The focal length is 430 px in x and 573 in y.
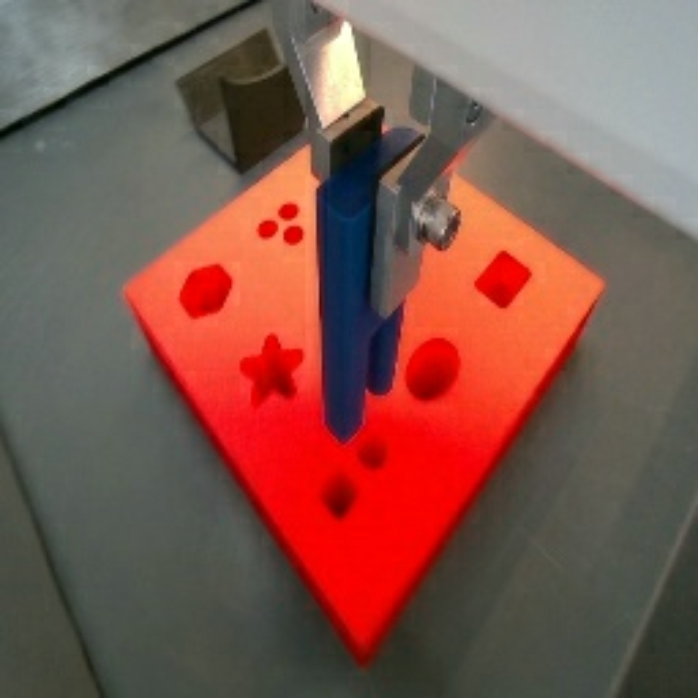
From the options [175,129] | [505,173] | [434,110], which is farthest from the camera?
[175,129]

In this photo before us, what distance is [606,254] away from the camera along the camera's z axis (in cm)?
35.3

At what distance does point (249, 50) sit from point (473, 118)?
44.9 centimetres

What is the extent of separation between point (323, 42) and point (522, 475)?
23.1 centimetres

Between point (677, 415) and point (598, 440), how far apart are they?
0.059 meters

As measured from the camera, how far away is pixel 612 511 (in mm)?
256

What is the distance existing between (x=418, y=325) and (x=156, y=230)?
25.6 centimetres

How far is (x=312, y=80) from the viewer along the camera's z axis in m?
0.114

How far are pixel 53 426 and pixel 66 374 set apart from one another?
3.3 centimetres

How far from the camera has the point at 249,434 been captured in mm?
233

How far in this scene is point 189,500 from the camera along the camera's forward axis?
0.268 m

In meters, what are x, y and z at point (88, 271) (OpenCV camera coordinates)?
(-0.217, -0.052, 0.364)

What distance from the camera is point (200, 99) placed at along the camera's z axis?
0.444m

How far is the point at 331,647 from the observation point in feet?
0.751

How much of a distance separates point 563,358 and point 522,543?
0.319 feet

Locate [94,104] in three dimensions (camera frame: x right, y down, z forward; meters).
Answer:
(-0.283, -0.213, 0.485)

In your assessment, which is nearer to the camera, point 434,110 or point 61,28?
point 434,110

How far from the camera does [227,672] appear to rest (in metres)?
0.225

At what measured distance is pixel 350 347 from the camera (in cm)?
14.7

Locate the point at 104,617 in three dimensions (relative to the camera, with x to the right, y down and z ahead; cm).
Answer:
(-13.3, 11.3, 23.9)

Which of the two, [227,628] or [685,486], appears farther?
[685,486]

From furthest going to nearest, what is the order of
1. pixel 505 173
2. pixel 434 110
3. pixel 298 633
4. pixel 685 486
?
pixel 505 173
pixel 685 486
pixel 298 633
pixel 434 110

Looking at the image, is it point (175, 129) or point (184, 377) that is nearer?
point (184, 377)
